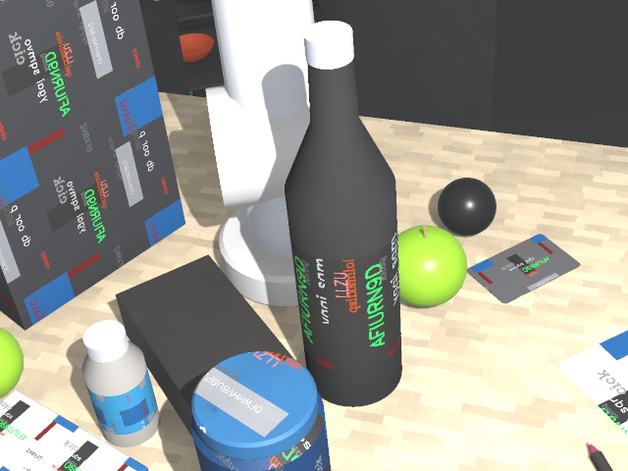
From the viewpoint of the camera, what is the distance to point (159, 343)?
75.9 centimetres

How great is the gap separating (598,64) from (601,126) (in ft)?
0.870

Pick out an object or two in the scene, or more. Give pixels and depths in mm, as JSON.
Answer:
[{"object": "bottle", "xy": [343, 235], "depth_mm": 650}]

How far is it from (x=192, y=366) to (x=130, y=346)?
52 mm

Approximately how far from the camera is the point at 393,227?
0.676 meters

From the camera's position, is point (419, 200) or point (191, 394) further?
point (419, 200)

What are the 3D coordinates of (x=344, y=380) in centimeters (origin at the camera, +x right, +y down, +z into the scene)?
(2.3, 10.9, 74.1)

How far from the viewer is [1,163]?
2.515 ft

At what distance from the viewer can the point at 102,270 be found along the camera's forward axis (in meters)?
0.893

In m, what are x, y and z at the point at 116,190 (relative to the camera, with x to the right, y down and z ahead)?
(-0.174, -0.039, 0.867)

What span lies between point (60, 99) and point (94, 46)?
0.166 feet

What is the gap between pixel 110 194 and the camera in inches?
34.00

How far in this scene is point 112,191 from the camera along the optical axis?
0.864 m

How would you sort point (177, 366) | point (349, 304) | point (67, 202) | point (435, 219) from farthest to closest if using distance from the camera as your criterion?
point (435, 219)
point (67, 202)
point (177, 366)
point (349, 304)

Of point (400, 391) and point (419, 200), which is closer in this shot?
point (400, 391)

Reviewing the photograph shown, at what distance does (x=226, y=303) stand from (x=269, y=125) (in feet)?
0.481

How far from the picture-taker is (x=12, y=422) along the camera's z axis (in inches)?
26.39

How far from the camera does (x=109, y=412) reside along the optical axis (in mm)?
722
